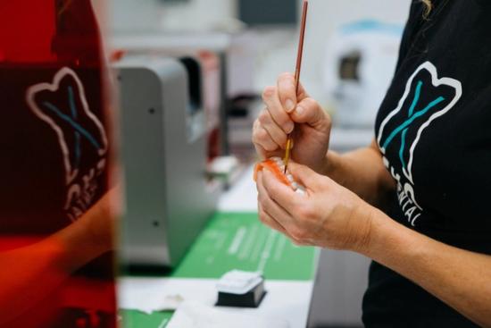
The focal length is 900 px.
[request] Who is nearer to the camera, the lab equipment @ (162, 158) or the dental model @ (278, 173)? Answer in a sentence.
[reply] Of the lab equipment @ (162, 158) and the dental model @ (278, 173), nearest the camera position is the dental model.
